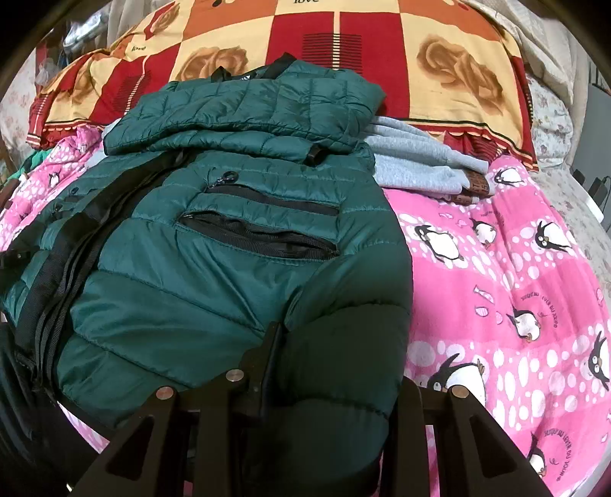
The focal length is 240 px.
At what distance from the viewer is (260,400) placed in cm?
6.5

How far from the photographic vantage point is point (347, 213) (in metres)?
0.164

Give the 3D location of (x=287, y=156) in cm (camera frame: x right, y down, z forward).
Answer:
(-2.1, -12.0, 22.6)

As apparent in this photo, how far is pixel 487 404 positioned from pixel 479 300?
0.085m

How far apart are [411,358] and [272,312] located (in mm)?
85

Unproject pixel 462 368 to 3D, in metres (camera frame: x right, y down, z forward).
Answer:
(0.098, 0.061, 0.117)

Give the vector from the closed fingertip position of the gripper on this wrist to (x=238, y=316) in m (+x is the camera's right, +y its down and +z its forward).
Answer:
(-0.033, -0.016, -0.025)

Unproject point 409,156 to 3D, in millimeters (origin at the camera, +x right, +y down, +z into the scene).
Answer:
(154, -173, 301)

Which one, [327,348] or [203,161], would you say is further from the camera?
[203,161]

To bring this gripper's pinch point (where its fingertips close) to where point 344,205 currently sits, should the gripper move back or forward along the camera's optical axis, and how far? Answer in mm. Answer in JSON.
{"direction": "forward", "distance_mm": 44}

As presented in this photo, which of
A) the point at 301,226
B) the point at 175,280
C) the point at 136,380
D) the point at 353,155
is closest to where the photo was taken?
the point at 136,380

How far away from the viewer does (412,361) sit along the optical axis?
0.399ft

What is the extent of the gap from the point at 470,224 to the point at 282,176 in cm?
24.2

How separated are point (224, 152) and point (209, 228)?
5.66 inches

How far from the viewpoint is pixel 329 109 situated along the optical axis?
0.263 metres

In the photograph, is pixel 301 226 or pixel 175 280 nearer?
pixel 175 280

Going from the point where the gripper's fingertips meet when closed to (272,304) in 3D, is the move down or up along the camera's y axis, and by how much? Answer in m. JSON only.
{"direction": "up", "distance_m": 0.021}

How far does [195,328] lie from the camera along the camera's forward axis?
9.5 cm

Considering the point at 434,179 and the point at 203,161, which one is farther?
the point at 434,179

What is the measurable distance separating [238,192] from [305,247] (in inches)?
2.98

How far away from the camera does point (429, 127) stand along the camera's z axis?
1.032 feet

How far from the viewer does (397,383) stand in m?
0.069

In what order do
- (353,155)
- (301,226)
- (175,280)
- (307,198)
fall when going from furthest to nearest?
1. (353,155)
2. (307,198)
3. (301,226)
4. (175,280)

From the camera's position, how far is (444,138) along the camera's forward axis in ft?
1.020

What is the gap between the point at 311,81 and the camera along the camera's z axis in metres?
0.293

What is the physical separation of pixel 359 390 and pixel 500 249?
26.3cm

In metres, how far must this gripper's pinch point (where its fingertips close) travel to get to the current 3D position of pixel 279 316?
0.028
